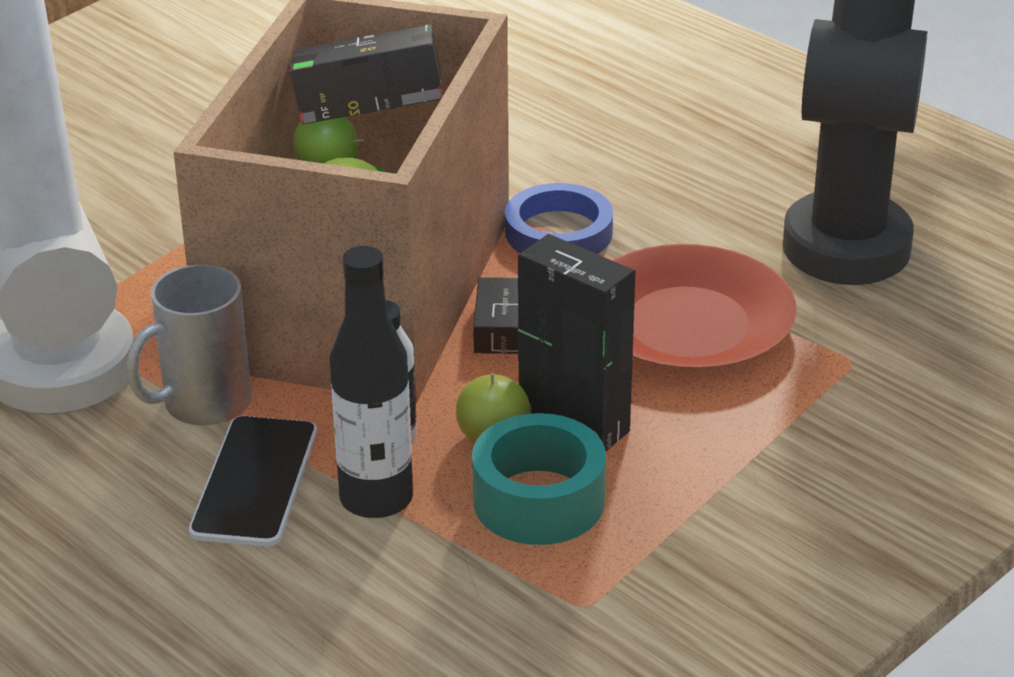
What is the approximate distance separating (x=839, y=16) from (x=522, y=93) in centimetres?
46.9

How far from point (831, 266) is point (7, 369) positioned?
74.0 centimetres

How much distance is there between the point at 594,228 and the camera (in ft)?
6.517

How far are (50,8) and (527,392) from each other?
24.41 inches

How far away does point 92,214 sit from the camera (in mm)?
2058

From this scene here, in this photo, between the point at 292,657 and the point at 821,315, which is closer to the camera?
the point at 292,657

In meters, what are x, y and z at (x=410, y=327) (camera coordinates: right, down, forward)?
(-0.080, -0.009, 1.765)

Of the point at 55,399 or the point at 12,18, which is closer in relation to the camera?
the point at 12,18

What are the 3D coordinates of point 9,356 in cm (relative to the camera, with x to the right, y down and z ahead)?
(-42.6, 1.5, 181.2)

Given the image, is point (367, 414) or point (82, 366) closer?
point (367, 414)

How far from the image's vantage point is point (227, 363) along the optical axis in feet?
5.783

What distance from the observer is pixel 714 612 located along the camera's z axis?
160.2 cm

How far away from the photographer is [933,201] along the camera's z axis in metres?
2.065

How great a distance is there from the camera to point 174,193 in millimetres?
2087

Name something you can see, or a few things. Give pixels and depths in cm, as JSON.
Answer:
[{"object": "box", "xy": [367, 74], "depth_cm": 184.9}, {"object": "phone", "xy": [253, 481], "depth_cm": 171.7}]

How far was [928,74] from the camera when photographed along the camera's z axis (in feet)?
12.792

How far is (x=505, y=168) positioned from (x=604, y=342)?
36.3cm

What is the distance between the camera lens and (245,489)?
1.709 meters
